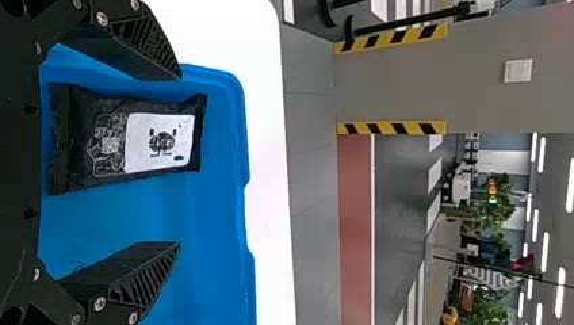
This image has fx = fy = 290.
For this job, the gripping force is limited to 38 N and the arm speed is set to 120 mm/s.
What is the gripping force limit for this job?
The gripping force limit is 38 N.
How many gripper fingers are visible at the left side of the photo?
Two gripper fingers are visible.
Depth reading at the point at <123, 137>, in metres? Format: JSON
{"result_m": 0.25}
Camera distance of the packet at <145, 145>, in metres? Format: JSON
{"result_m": 0.27}
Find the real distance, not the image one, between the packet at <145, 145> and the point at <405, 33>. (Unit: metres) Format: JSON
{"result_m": 2.16}
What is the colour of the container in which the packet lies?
Bright blue
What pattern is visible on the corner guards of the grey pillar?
The corner guards bear alternating black and yellow stripes.
